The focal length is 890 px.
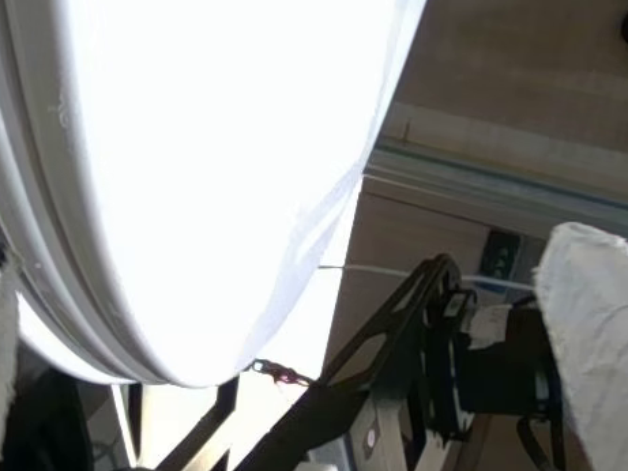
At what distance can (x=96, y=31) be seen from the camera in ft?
0.529

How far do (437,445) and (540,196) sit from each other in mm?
593

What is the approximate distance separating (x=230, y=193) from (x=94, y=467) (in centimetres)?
49.8

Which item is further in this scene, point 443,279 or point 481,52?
point 481,52

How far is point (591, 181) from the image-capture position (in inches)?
46.94

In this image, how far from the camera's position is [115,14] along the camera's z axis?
166 millimetres

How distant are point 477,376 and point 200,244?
18.15 inches

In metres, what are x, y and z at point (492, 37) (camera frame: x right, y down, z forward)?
(0.309, -0.349, 1.675)

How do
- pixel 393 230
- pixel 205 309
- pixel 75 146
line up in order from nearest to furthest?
pixel 75 146
pixel 205 309
pixel 393 230

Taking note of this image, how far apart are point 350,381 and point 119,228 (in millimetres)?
402

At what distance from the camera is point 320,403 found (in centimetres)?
55.5

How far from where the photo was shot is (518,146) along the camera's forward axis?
1236mm

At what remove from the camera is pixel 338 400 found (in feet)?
1.839

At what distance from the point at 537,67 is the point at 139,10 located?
61.24 inches

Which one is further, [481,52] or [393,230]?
[481,52]

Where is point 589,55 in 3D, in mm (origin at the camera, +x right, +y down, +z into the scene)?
(462, -304, 1624)

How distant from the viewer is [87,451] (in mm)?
666

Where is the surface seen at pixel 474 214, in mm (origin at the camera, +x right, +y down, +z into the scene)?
(218, -25, 1291)

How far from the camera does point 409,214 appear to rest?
1330 mm

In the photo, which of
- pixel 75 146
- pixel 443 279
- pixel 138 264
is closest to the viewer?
pixel 75 146

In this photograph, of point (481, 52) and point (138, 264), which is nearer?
point (138, 264)

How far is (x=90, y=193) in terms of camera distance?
0.182 m

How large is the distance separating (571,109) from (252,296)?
143.2 centimetres
